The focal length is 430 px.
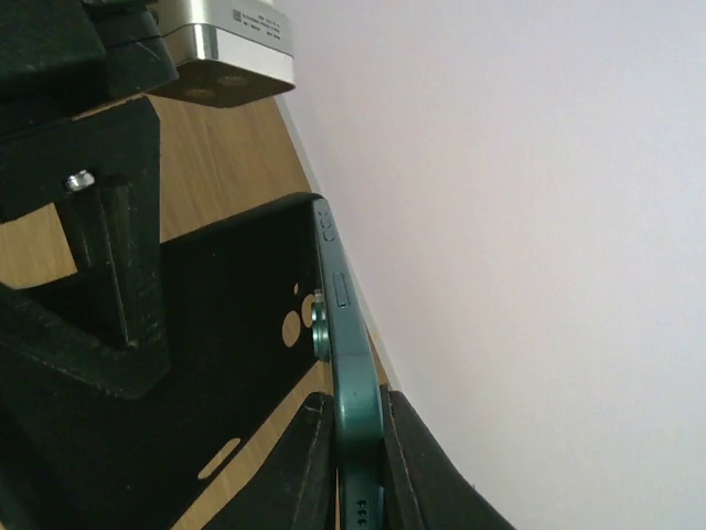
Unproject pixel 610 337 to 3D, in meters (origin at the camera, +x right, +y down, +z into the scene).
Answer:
(0.241, 0.067, 0.404)

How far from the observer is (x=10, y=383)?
9.2 centimetres

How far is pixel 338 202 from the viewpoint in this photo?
59.5cm

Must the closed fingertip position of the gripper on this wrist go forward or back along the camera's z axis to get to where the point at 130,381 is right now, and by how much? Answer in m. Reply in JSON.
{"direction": "forward", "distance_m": 0.019}

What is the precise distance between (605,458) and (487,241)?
0.245m

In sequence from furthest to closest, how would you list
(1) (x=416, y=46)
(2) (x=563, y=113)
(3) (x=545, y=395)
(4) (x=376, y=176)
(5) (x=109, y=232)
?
(4) (x=376, y=176) > (1) (x=416, y=46) > (3) (x=545, y=395) > (2) (x=563, y=113) > (5) (x=109, y=232)

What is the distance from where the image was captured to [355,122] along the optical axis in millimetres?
560

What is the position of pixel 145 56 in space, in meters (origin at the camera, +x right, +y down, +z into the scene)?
(-0.044, -0.044, 0.090)

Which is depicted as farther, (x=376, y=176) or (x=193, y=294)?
(x=376, y=176)

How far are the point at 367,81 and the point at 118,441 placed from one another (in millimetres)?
517

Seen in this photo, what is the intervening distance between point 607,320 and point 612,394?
72 mm

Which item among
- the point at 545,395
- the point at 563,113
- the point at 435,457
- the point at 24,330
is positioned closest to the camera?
the point at 435,457

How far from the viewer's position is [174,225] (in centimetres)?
41.2

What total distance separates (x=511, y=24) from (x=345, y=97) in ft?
0.718

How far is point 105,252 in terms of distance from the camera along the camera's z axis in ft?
0.374

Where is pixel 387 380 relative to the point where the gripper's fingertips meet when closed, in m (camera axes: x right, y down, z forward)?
(0.041, 0.109, 0.444)

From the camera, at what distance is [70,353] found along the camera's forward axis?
100 mm

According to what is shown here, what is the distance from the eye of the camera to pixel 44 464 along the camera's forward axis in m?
0.097

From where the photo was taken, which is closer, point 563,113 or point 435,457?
point 435,457

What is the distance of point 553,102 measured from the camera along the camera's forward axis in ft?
1.342

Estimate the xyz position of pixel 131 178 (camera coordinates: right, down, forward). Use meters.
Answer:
(-0.055, -0.022, 0.106)

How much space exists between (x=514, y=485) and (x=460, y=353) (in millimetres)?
157

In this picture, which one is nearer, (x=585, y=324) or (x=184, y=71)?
(x=184, y=71)

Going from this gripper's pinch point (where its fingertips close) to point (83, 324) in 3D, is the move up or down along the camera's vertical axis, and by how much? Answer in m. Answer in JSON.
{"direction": "up", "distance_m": 0.018}

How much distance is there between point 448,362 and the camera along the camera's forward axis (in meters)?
0.517

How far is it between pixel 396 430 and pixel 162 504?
8.9 cm

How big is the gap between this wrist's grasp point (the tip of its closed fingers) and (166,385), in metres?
0.063
